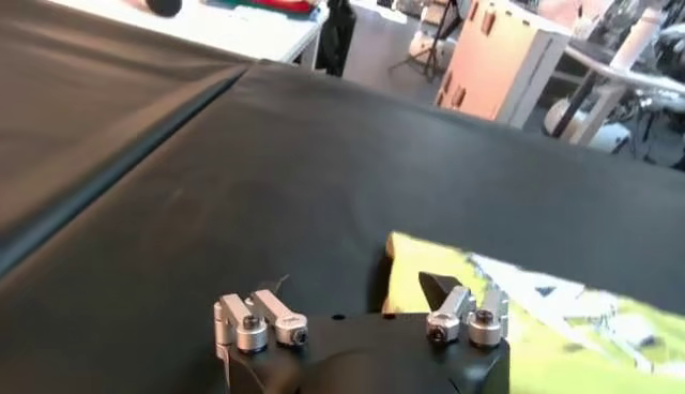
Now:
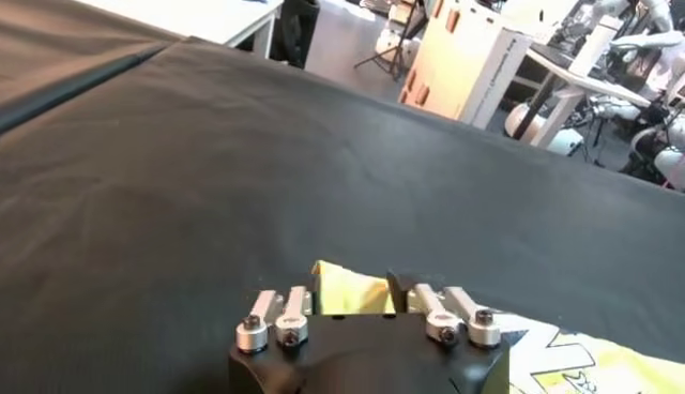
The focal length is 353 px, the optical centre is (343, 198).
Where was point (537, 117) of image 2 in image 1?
[579, 112]
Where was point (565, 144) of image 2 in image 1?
[610, 139]
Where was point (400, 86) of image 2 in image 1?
[436, 87]
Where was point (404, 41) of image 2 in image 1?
[437, 42]
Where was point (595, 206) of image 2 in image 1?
[628, 196]
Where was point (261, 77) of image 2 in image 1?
[323, 91]
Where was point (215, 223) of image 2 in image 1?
[310, 209]
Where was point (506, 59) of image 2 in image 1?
[543, 59]
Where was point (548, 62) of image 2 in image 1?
[587, 59]
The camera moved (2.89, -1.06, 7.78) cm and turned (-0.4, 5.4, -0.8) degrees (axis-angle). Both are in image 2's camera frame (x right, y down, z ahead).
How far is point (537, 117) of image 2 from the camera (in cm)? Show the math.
Same point in image 1: (579, 112)
Lens distortion: small
With the camera's turn undone = (579, 112) rotated by (0.4, -5.4, 0.8) degrees = (535, 117)
Disparity in x = 535 - 537 = -2 px, too small to triangulate
Estimated depth ≈ 265.4 cm
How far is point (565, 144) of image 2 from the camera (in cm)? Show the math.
Same point in image 1: (610, 139)
Lens distortion: small
With the camera's turn undone = (610, 139) rotated by (0.4, -5.4, 0.8) degrees = (562, 144)
Disparity in x = 562 - 565 = -3 px, too small to triangulate
Estimated depth ≈ 261.8 cm
